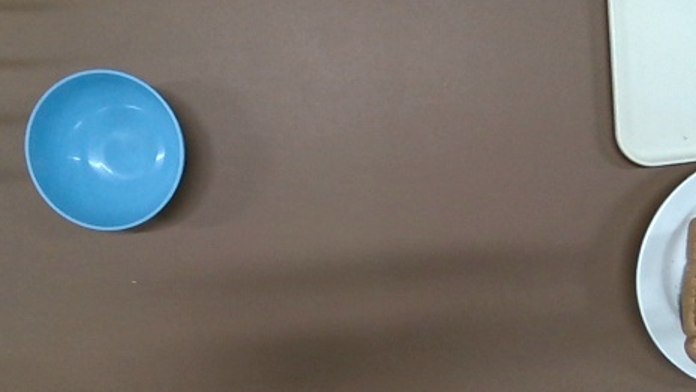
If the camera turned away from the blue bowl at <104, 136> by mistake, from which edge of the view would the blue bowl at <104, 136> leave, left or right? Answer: Left.
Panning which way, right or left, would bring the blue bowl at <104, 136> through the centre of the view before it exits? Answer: Left.
